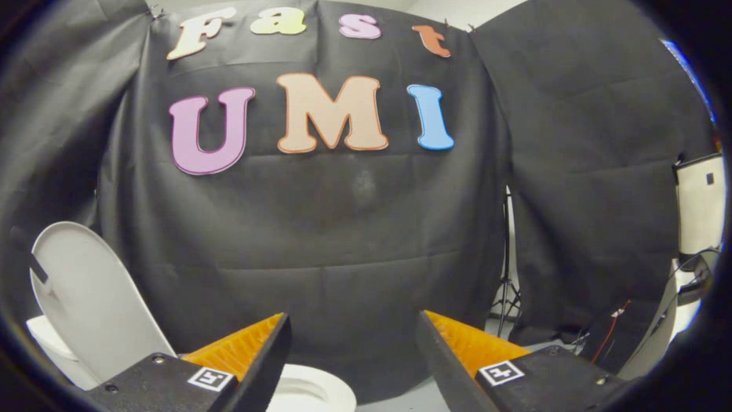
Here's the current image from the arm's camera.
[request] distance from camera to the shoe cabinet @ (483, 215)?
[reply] This photo doesn't show any shoe cabinet.
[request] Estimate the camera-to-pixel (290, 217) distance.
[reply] 0.652 meters
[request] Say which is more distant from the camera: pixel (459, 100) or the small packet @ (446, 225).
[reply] This image doesn't seem to have a small packet in it.
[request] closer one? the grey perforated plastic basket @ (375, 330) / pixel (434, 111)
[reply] I can't tell, because I don't see any grey perforated plastic basket.
